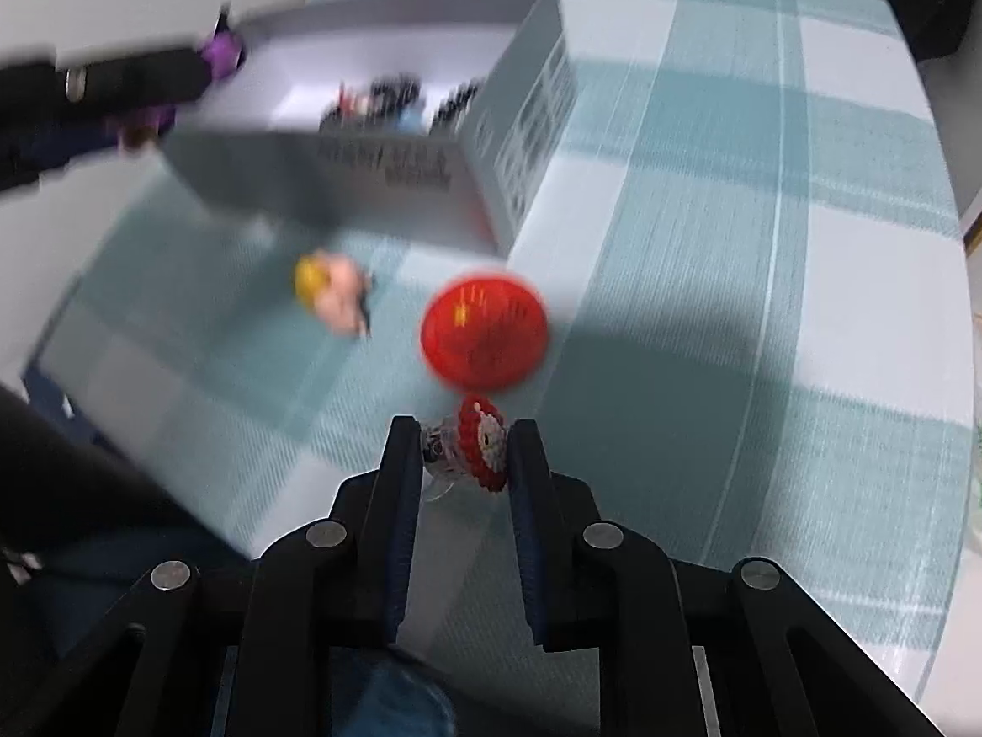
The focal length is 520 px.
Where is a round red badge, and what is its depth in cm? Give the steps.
Pixel: (483, 330)
Edge pixels: (420, 333), (548, 333)
Size in the image = 548 − 420 = 128 px
Real size ≈ 4.2 cm
Depth = focal length × real size ÷ size in the image = 520 × 4.2 ÷ 128 = 17.1 cm
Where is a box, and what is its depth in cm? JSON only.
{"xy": [249, 148], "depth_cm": 18.3}
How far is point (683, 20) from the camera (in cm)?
23.5
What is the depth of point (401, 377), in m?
0.17
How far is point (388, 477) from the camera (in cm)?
9.2
